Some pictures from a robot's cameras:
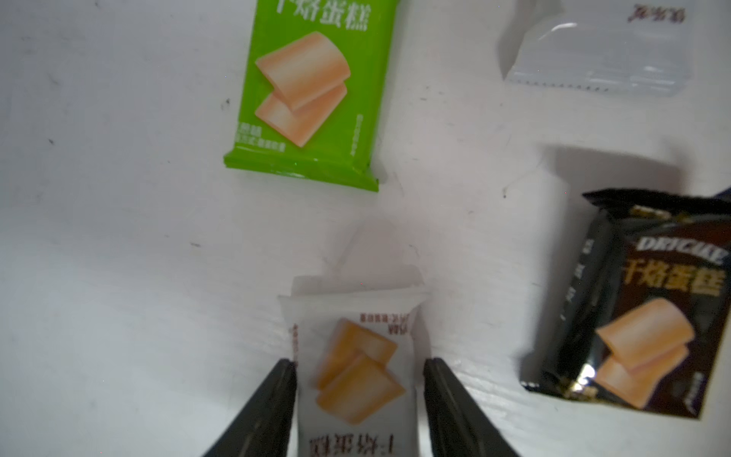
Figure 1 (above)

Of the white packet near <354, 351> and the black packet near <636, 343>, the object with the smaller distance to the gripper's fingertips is the white packet.
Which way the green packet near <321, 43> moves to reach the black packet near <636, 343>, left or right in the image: right.
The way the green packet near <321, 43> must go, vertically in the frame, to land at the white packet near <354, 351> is down.
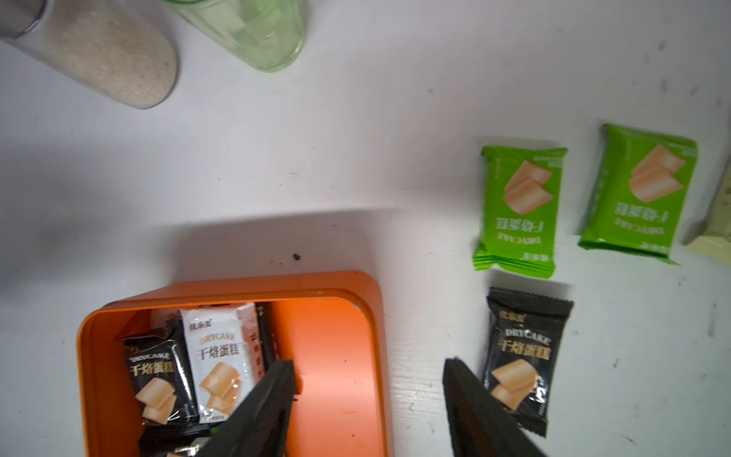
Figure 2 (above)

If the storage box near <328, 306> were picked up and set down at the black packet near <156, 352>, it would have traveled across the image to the left.
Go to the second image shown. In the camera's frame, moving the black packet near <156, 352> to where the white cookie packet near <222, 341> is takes 4.8 centimeters right, 0.9 centimeters up and 0.5 centimeters back.
